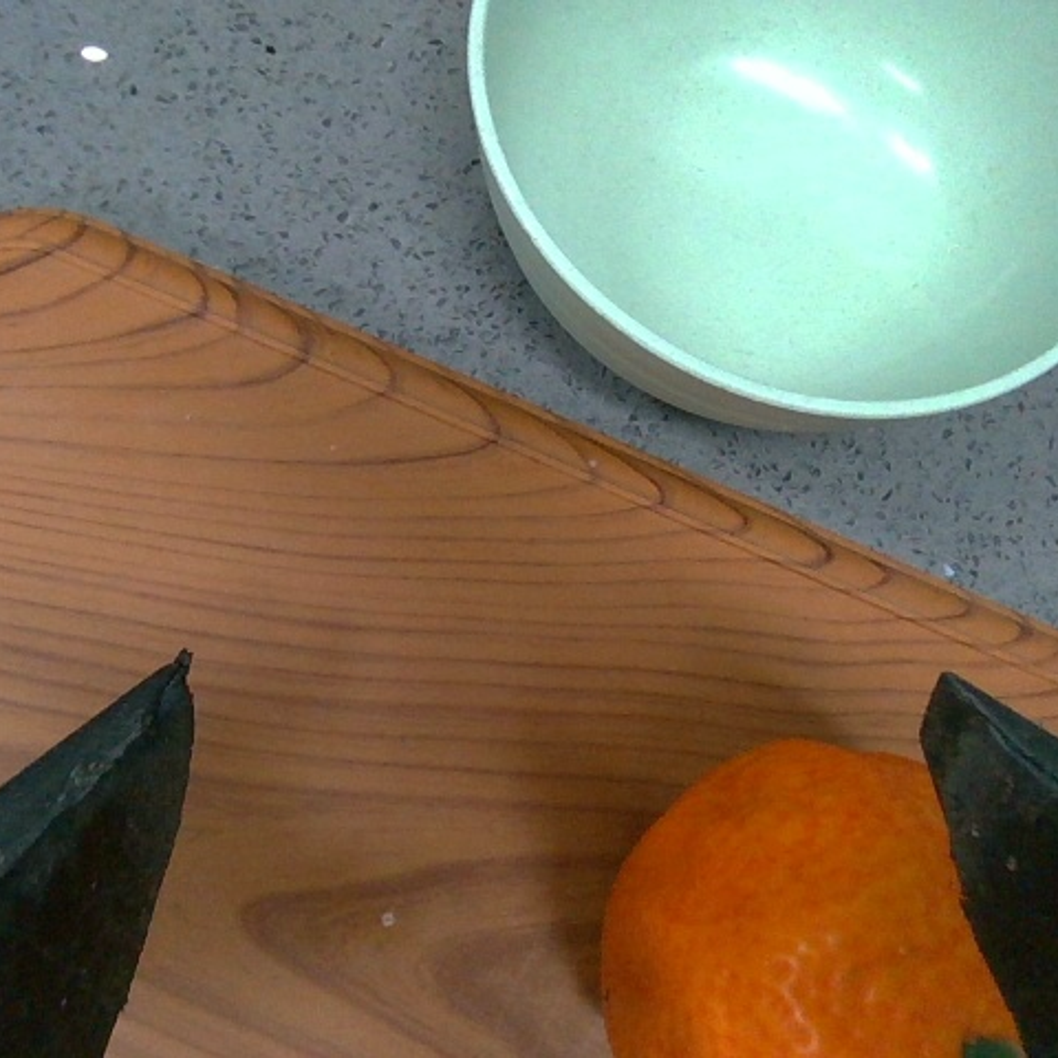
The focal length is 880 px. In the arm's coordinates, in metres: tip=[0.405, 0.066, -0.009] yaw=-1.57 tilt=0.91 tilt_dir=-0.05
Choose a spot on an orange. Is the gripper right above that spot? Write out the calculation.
Orange: pixel (794, 913)
Where the gripper would land: (485, 787)
Offset right in the image ~ 0.035 m
Offset up in the image ~ -0.023 m
Image right, in the arm's axes = (cos(yaw), sin(yaw)) = (cos(-1.57), sin(-1.57)) = (0.001, -1.000)
Image up, in the arm's axes = (-sin(yaw), cos(yaw)) = (1.000, 0.001)
Move = offset right * image right + offset up * image up = 0.035 * (0.001, -1.000) + (-0.023) * (1.000, 0.001) = (-0.023, -0.035) m
New position = tip + move = (0.405, 0.066) + (-0.023, -0.035) = (0.382, 0.031) m
Distance to move = sqrt((-0.023)**2 + (-0.035)**2) = 0.042 m
Lined up (within 0.02 m)? 0.042 >= 0.02, so no
